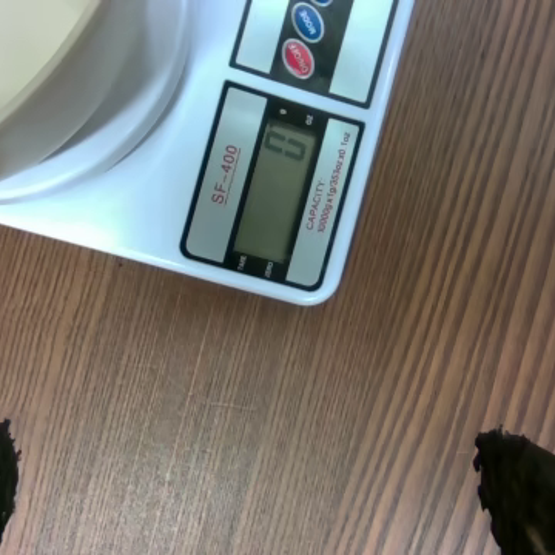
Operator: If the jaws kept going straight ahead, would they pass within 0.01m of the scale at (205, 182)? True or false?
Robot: False.
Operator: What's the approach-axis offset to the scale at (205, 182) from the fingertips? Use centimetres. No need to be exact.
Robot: 11cm.
